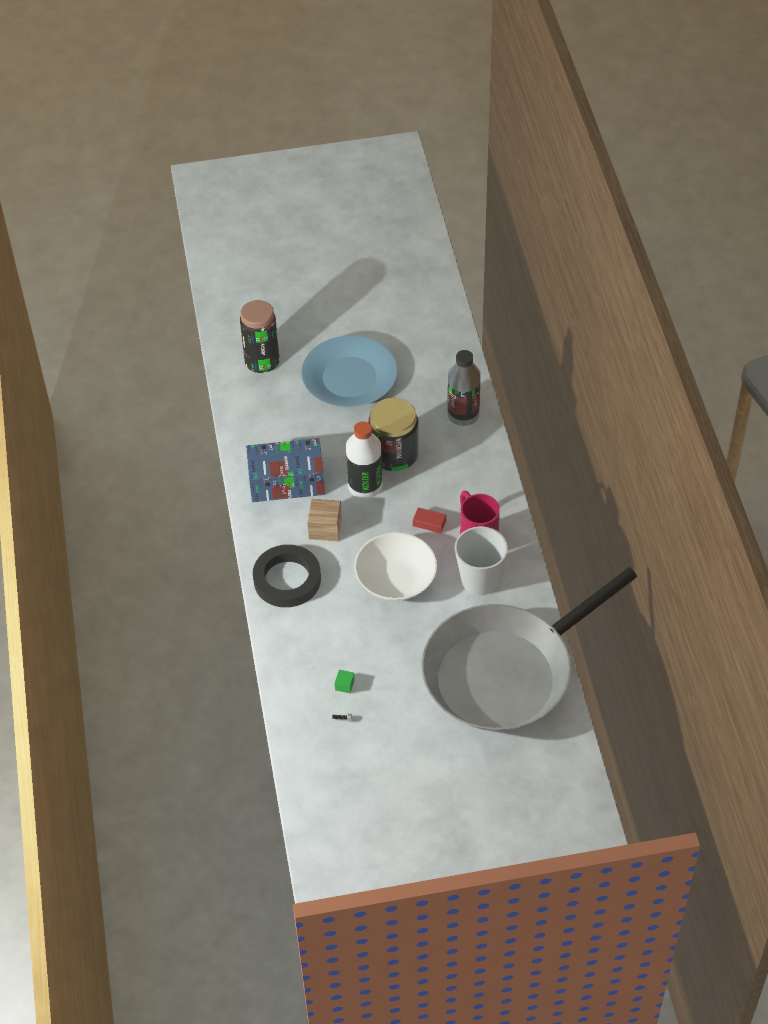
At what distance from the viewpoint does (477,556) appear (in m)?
3.172

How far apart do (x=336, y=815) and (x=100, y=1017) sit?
2.159 ft

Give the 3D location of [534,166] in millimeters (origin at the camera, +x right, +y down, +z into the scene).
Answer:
(282, -648, 3516)

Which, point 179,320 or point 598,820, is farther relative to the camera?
point 179,320

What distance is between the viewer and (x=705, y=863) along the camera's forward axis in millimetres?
3038

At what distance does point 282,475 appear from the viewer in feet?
10.633

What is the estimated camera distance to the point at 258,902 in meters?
3.608

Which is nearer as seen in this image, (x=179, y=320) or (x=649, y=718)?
(x=649, y=718)

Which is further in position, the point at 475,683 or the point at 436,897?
the point at 475,683

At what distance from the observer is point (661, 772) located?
10.672 ft

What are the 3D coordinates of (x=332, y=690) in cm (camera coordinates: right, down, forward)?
(-8.4, 29.0, 304.7)

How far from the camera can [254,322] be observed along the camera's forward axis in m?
3.365

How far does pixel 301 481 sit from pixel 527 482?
981 mm

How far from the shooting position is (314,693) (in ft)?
9.987

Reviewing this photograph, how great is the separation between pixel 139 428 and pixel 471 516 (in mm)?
1361

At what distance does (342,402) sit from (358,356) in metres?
0.125

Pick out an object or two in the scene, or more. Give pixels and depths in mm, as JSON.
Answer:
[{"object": "plate", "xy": [349, 371], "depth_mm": 3465}]

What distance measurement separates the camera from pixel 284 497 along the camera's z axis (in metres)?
3.286
